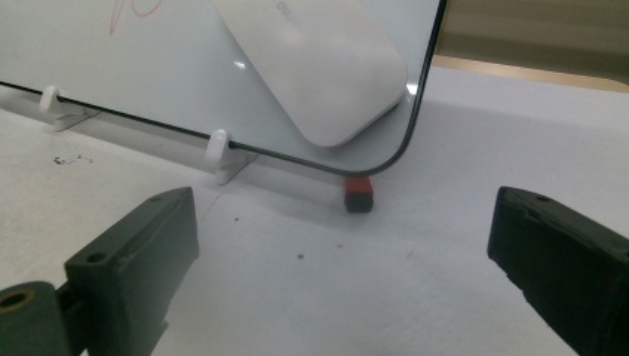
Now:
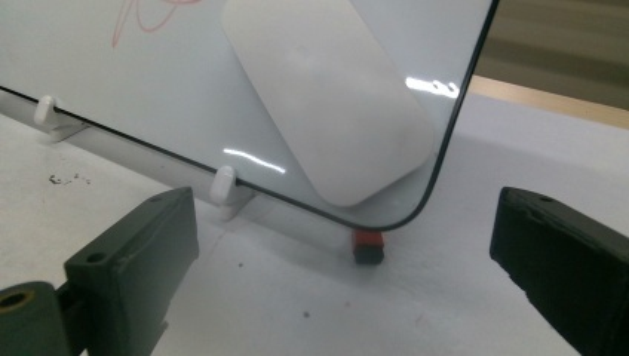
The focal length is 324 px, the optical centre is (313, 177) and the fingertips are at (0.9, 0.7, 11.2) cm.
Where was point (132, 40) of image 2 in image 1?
[128, 26]
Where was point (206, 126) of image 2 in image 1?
[200, 96]
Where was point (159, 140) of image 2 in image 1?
[155, 114]
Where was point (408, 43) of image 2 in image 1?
out of view
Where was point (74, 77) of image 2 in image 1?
[75, 66]
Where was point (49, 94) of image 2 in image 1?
[52, 84]
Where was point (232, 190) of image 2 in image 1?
[225, 152]
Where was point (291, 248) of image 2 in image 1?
[285, 203]
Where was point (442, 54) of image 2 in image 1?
out of view
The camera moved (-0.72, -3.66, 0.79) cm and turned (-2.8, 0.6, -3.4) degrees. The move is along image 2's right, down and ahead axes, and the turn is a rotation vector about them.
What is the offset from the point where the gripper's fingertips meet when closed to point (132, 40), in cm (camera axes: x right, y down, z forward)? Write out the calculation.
In image 1: (128, 26)
Lens distortion: small
Without the rotation = (128, 26) rotated by (2.8, -0.6, 3.4) degrees = (129, -6)
Disparity in y = -6 − 40 = -46 px
Pixels from centre = -6 − 177 = -183 px
Depth = (focal length × move down − pixels from centre × move ahead) / disparity = (324 × (-3.66) − (-183) × 0.79) / (-46) = (-1185.84 − (-144.57)) / (-46) = -1041.27 / (-46) = 22.6 cm
Right of the camera ≈ -12.8 cm
Down from the camera ≈ -9.7 cm
Offset = (right, down, depth) − fingertips = (-12.8, -9.7, 22.6) − (0.9, 0.7, 11.2) = (-13.7, -10.4, 11.4) cm
If I closed now, would that point be between the fingertips? no
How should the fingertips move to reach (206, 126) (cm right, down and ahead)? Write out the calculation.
In image 1: (200, 96)
Lens distortion: small
Without the rotation = (200, 96) rotated by (2.8, -0.6, 3.4) degrees = (200, 72)
Disparity in y = 72 − 126 = -54 px
Pixels from centre = 72 − 177 = -105 px
Depth = (focal length × move down − pixels from centre × move ahead) / disparity = (324 × (-3.66) − (-105) × 0.79) / (-54) = (-1185.84 − (-82.95)) / (-54) = -1102.89 / (-54) = 20.4 cm
Right of the camera = (x − centre x) × depth / focal length = (206 − 313) × 20.4 / 324 = -6.7 cm
Down from the camera = (y − centre y) × depth / focal length = (126 − 177) × 20.4 / 324 = -3.2 cm
Offset = (right, down, depth) − fingertips = (-6.7, -3.2, 20.4) − (0.9, 0.7, 11.2) = (-7.6, -3.9, 9.2) cm
If I closed now, would that point be between the fingertips? no
